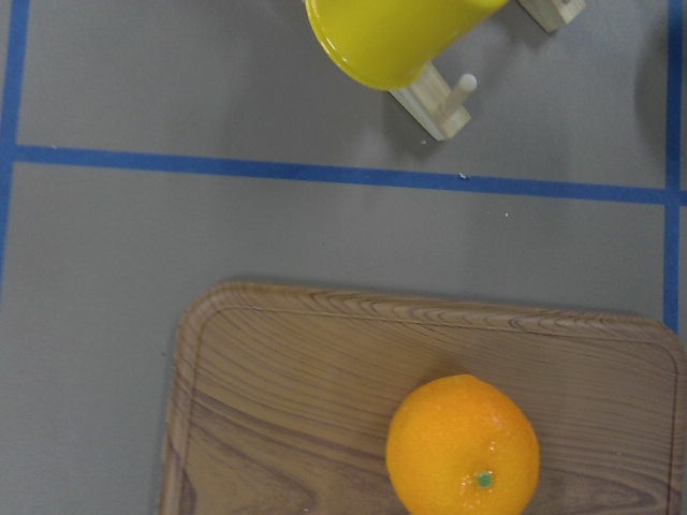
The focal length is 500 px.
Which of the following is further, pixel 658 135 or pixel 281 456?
pixel 658 135

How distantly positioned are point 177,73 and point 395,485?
26.1cm

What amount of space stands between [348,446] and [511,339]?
0.113 meters

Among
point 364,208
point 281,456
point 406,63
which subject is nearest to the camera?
point 406,63

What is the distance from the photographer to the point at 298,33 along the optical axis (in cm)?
30.3

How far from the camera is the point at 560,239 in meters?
0.311

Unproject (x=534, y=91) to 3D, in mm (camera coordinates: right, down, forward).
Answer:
(120, -106, 314)

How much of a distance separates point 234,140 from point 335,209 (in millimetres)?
73

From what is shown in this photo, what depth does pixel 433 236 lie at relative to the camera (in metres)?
0.305

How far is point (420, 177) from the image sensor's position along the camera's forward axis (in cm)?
30.6

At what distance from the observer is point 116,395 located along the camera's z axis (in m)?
0.289

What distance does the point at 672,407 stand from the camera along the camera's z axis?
0.297 m

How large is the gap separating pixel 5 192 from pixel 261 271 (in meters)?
0.155

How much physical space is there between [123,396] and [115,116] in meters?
0.165

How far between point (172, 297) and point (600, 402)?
26.0 cm

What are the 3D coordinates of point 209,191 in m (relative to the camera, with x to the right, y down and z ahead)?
(-0.080, -0.041, 0.297)

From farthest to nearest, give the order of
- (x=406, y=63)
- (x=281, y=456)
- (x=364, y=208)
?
(x=364, y=208)
(x=281, y=456)
(x=406, y=63)

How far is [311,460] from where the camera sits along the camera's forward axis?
0.280 m

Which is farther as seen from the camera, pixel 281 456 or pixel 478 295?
pixel 478 295

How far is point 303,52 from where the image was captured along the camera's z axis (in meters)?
0.303

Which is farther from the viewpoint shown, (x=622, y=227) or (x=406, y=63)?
(x=622, y=227)

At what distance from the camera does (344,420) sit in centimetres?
28.3

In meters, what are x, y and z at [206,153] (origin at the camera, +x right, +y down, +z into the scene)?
(-0.082, -0.063, 0.298)
